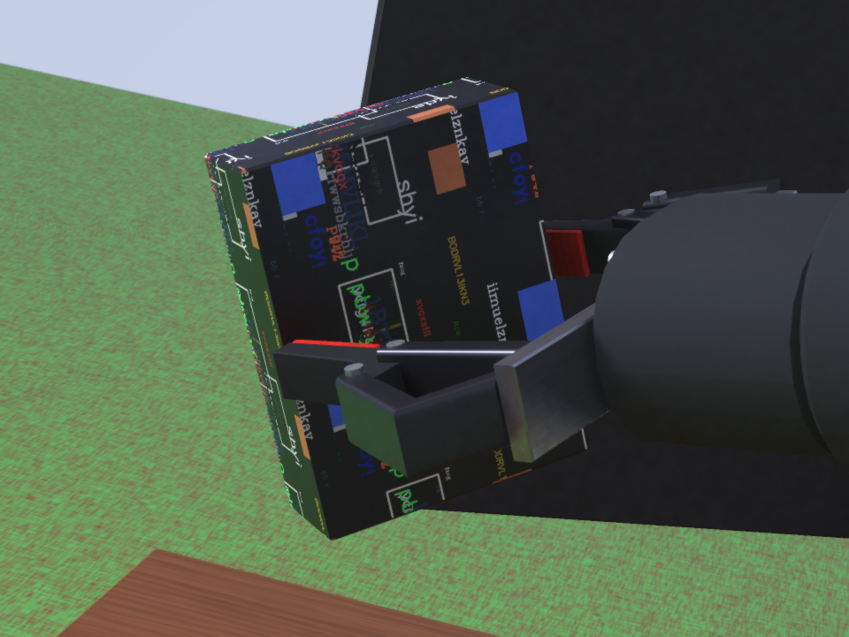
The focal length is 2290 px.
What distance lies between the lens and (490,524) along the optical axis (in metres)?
3.076

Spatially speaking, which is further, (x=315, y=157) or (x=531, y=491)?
(x=531, y=491)

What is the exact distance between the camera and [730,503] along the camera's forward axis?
873mm

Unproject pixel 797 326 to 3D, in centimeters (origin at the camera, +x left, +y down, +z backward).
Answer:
(-7.8, 0.2, -48.0)

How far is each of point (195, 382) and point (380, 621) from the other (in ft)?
7.847

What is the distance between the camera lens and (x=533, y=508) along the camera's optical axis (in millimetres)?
850

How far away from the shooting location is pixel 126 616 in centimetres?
104.4

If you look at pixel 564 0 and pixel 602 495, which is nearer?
pixel 564 0

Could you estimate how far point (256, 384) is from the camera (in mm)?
3505

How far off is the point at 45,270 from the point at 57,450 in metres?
0.925

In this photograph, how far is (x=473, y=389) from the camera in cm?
49.8

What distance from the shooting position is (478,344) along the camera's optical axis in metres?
0.521

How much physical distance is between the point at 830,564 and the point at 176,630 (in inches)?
88.01

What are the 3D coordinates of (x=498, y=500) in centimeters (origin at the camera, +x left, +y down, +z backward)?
(-2.7, 6.7, -84.5)

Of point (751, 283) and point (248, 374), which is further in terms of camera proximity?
point (248, 374)

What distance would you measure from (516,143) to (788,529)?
1.135 ft

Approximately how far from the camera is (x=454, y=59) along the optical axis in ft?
2.595

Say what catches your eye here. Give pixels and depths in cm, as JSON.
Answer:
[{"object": "box", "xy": [385, 268], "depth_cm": 57.6}]
